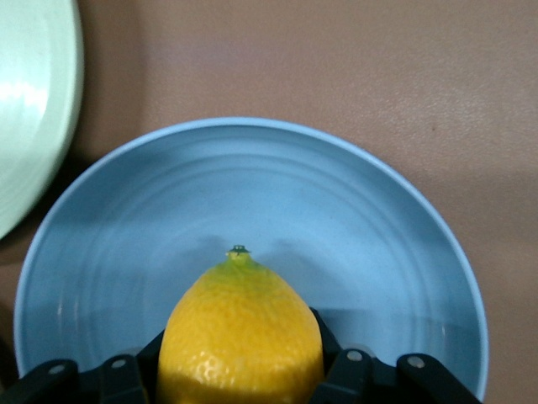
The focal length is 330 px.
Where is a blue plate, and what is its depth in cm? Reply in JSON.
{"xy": [322, 212], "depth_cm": 14.2}
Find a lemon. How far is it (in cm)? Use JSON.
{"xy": [241, 338], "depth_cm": 9.8}
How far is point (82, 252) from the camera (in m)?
0.14
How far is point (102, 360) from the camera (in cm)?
15.6
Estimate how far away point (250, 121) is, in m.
0.12
